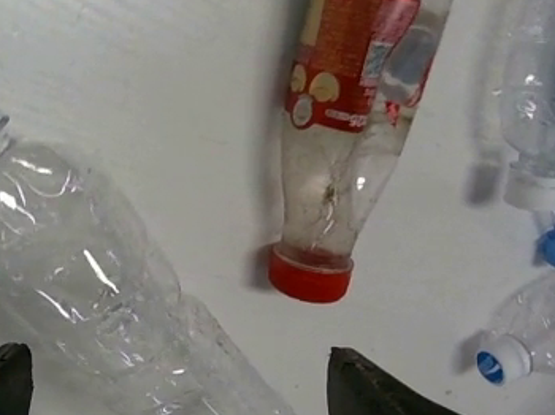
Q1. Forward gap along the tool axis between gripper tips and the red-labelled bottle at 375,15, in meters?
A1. Approximately 0.148 meters.

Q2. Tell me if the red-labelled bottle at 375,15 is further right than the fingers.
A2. Yep.

